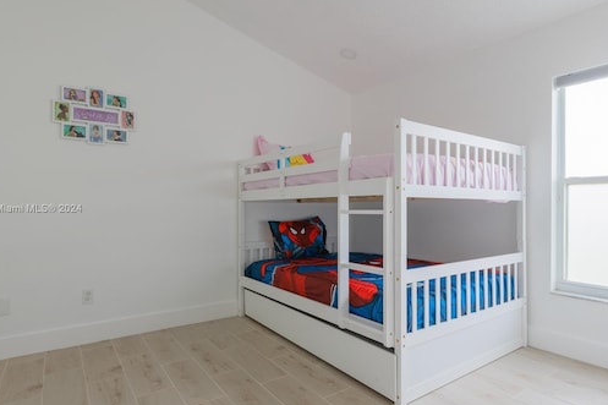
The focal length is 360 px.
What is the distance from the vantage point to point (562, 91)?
2.33 metres

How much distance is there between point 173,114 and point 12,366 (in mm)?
1971

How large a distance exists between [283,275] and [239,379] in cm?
80

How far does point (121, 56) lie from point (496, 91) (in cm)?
279

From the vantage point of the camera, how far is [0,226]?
2347 mm

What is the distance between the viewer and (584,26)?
217 cm

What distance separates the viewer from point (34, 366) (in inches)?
86.2

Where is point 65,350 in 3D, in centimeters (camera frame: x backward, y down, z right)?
(-244, 99, -159)

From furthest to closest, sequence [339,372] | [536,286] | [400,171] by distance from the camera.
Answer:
[536,286] → [339,372] → [400,171]

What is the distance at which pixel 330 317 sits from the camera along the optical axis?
6.74ft

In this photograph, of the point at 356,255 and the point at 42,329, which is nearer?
the point at 42,329

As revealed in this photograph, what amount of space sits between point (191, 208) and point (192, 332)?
97 centimetres

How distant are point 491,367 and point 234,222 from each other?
2.21 metres

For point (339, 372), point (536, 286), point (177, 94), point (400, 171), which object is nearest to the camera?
point (400, 171)

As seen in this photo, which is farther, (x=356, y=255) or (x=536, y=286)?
(x=356, y=255)

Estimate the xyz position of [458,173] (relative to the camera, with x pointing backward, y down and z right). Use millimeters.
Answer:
(-1965, -163, 862)

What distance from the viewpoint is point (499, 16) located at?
2.35 metres

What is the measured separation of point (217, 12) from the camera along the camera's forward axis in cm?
304

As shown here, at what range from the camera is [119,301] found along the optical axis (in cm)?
268

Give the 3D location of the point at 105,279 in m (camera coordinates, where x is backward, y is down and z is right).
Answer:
(-2.64, 0.56, -1.44)

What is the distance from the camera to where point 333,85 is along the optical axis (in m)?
3.83

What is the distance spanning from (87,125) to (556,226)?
3.30 meters
